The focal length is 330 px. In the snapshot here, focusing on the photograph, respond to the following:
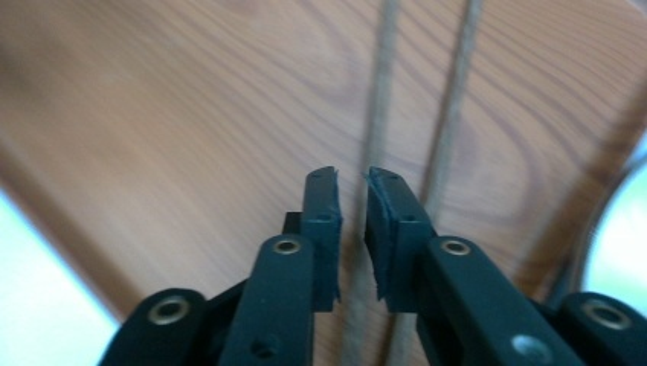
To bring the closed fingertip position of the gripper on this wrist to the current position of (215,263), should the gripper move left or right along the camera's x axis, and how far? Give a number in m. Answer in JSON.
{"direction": "left", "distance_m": 0.048}

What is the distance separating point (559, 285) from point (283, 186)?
0.342 feet

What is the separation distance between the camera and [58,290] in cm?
11.8

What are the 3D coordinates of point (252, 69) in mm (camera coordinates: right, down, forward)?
(-31, -51, 146)

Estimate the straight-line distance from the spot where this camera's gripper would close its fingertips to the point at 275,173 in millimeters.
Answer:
36

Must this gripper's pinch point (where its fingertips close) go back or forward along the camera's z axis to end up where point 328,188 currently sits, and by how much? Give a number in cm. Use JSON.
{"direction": "back", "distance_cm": 2.2}

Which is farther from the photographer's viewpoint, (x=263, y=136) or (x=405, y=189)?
(x=263, y=136)

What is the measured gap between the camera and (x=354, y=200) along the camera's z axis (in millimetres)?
129

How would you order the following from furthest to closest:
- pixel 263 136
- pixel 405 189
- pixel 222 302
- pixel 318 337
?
pixel 263 136 → pixel 318 337 → pixel 405 189 → pixel 222 302

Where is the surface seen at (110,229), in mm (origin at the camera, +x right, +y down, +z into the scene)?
(-79, 17, 123)

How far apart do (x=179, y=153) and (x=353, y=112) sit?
74 millimetres

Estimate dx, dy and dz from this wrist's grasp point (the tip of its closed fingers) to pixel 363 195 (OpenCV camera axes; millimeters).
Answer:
(7, -4, 17)

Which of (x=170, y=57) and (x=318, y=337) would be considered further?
(x=170, y=57)

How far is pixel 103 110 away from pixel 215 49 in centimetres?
5.4

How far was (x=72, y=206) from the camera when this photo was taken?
0.125 meters

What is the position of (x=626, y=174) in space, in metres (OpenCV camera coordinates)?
(0.099, -0.003, 0.106)

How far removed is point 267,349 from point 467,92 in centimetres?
13.6

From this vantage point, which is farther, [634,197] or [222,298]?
[634,197]

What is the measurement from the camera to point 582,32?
157 millimetres

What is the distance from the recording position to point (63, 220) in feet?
0.405

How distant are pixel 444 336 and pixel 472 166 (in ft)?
0.286

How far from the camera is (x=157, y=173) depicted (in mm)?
131

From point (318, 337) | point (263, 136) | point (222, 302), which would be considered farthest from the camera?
point (263, 136)

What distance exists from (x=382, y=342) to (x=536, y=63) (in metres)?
0.140

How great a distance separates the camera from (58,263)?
0.397 feet

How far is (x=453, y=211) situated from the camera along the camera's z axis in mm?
128

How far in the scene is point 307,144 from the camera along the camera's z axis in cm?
13.6
